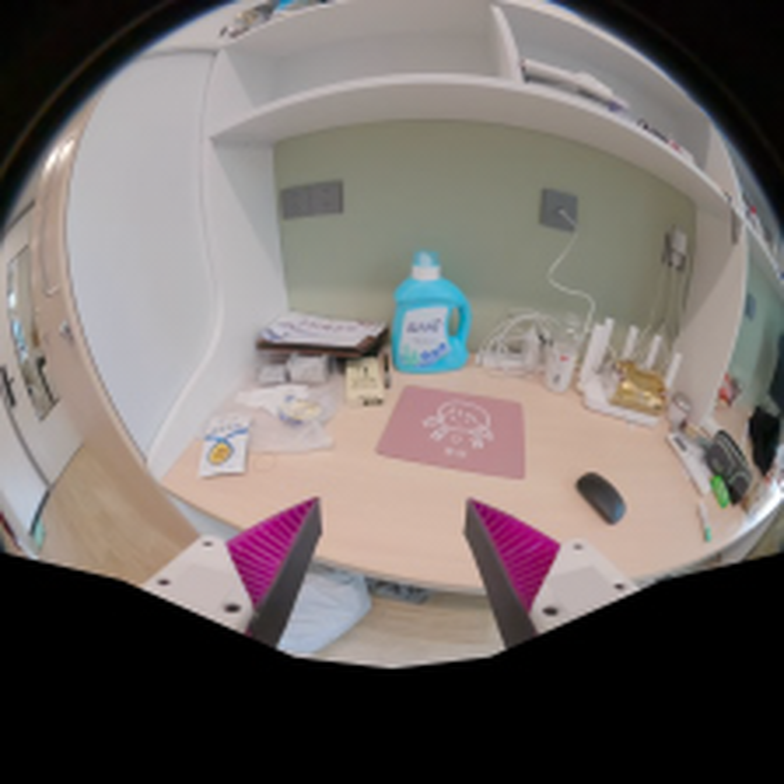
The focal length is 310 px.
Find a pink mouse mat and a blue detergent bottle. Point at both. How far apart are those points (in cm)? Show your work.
Pink mouse mat: pixel (453, 432), depth: about 55.7 cm
Blue detergent bottle: pixel (428, 320), depth: about 64.2 cm
Gap in the image plane: about 23.0 cm
Depth gap = 64.2 - 55.7 = 8.5 cm
Straight-line distance = sqrt(gap in the image plane^2 + depth gap^2) = sqrt(23.0^2 + 8.5^2) = 24.5 cm
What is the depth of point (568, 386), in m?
0.666
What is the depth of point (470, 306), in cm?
72.6
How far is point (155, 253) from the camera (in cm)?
37.4
